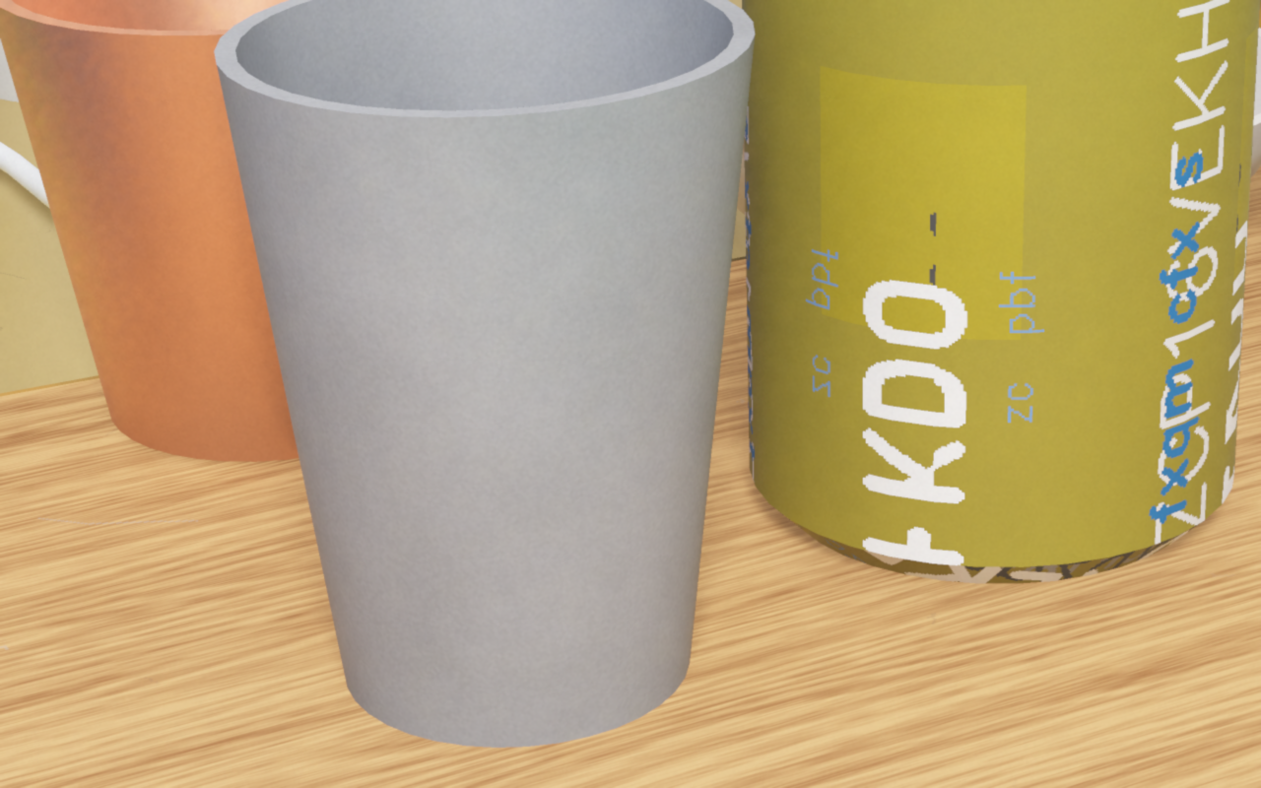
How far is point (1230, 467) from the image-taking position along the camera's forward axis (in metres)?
0.49

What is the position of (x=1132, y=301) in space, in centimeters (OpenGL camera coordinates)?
(7.8, 1.4, -45.6)

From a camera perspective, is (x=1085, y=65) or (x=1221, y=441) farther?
(x=1221, y=441)

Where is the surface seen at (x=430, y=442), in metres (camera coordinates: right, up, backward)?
(-0.028, -0.007, -0.408)

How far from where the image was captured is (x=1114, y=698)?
1.445 ft

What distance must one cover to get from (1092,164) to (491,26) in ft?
0.31

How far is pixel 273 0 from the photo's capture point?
57.0cm

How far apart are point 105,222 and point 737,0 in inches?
13.20

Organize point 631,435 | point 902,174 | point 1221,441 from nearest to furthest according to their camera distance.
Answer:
point 631,435 < point 902,174 < point 1221,441

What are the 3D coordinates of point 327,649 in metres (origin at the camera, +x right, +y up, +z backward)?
(-0.048, -0.041, -0.463)

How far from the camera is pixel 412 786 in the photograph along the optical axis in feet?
1.39

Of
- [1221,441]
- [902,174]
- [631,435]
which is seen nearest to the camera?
[631,435]

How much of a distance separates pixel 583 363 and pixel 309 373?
0.135 ft

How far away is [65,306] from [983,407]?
0.23 meters

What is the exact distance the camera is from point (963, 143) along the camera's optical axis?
443 mm

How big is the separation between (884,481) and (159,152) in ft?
0.45

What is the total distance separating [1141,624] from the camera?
46.2 centimetres

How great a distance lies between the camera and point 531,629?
0.42 metres

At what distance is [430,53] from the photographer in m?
0.45

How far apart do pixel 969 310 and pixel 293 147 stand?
0.12m

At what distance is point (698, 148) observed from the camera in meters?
0.40

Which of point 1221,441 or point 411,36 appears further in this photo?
point 1221,441

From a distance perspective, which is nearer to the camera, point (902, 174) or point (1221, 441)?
point (902, 174)
